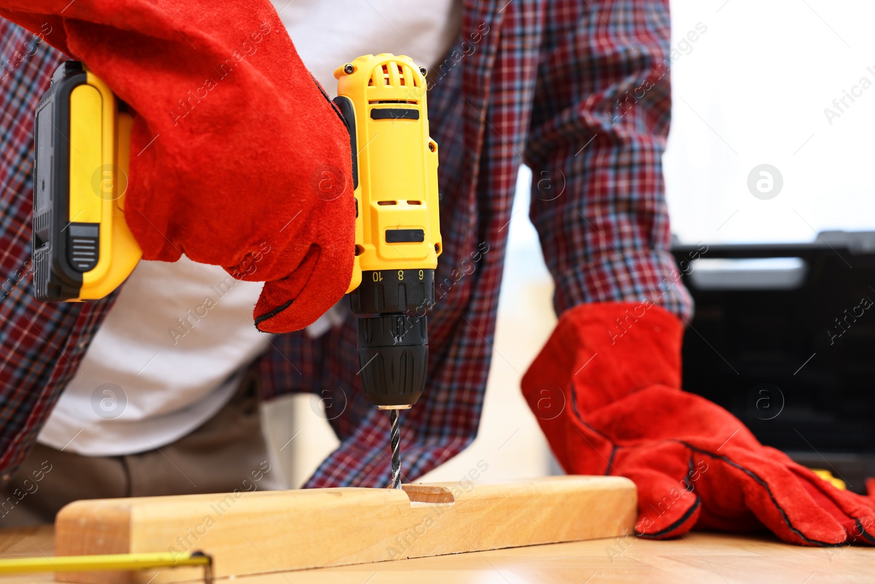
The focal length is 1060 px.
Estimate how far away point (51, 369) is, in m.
0.672
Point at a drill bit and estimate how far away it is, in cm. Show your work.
Position in the image: (396, 449)
Edge pixels: (394, 410), (396, 487)
Apparent size = √((396 − 394)² + (487 − 410)²) = 77 px
Physical size ≈ 4.1 cm
Depth = focal length × physical size ÷ apparent size = 1060 × 4.1 ÷ 77 = 56.4 cm
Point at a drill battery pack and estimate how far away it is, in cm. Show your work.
Position in the image: (80, 189)
Edge pixels: (80, 63), (81, 299)
Apparent size = √((81 − 80)² + (299 − 63)²) = 236 px
Physical size ≈ 10.1 cm
Depth = focal length × physical size ÷ apparent size = 1060 × 10.1 ÷ 236 = 45.4 cm
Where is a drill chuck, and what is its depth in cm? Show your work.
Position in the image: (394, 334)
Edge pixels: (392, 408), (394, 270)
Apparent size = √((394 − 392)² + (408 − 270)²) = 138 px
Physical size ≈ 7.0 cm
Depth = focal length × physical size ÷ apparent size = 1060 × 7.0 ÷ 138 = 53.8 cm
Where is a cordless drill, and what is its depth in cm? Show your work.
Position in the image: (380, 211)
Edge pixels: (37, 169), (439, 242)
Apparent size = √((439 − 37)² + (242 − 169)²) = 409 px
Physical size ≈ 20.5 cm
Depth = focal length × physical size ÷ apparent size = 1060 × 20.5 ÷ 409 = 53.1 cm
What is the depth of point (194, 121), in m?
0.453
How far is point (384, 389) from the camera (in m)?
0.538
